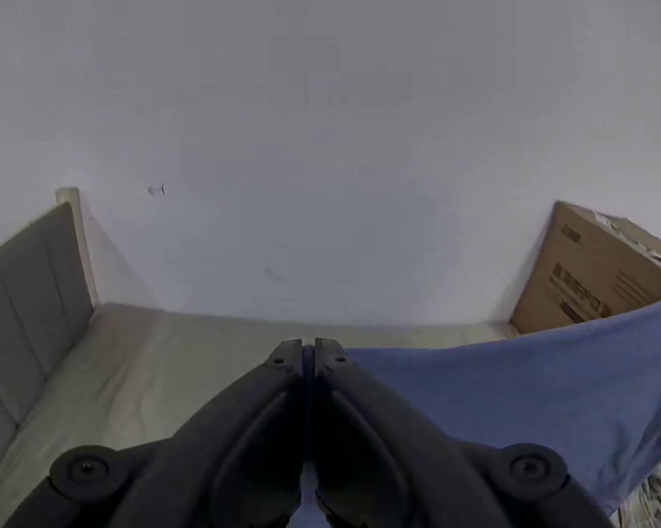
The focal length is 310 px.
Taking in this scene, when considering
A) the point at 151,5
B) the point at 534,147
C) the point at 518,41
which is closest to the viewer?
the point at 151,5

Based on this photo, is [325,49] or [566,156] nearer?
[325,49]

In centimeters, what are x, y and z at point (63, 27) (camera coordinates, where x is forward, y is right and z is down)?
(44.8, -69.6, -58.8)

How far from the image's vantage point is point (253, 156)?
2.362 ft

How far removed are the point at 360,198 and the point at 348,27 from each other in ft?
1.426

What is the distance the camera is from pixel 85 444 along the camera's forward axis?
0.471 meters

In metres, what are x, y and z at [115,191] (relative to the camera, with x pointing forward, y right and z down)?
(0.710, -0.586, -0.181)

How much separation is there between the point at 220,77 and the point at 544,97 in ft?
2.996

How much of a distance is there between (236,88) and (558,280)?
1.147 meters

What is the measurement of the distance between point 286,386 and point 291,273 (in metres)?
0.820

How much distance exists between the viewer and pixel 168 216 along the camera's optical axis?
0.768 m

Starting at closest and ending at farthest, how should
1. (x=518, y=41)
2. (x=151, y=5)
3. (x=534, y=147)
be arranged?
(x=151, y=5) < (x=518, y=41) < (x=534, y=147)

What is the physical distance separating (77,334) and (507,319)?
4.870 feet

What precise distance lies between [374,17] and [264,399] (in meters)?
0.793

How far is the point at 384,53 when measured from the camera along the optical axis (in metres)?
0.625

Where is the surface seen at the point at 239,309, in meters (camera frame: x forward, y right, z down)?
(0.947, -0.278, 0.147)

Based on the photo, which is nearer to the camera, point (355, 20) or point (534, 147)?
point (355, 20)

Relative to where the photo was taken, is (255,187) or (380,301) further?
(380,301)

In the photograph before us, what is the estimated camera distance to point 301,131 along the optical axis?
702 millimetres

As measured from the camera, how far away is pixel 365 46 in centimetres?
61.2

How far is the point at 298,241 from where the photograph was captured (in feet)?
2.793

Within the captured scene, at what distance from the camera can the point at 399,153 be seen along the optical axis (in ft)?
2.487

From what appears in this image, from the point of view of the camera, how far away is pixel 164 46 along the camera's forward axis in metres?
0.546
